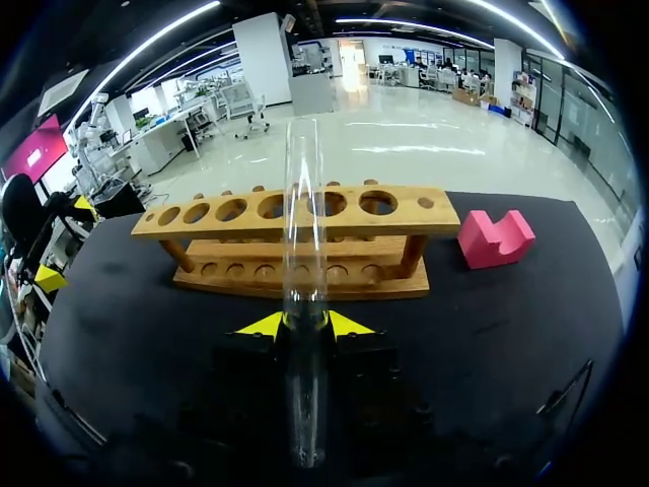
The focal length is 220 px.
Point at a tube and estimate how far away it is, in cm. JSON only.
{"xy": [305, 317], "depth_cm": 9.3}
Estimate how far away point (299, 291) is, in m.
0.094
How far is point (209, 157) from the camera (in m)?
2.608
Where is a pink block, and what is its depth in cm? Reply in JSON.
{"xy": [490, 244], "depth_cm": 13.4}
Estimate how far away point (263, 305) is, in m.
0.171
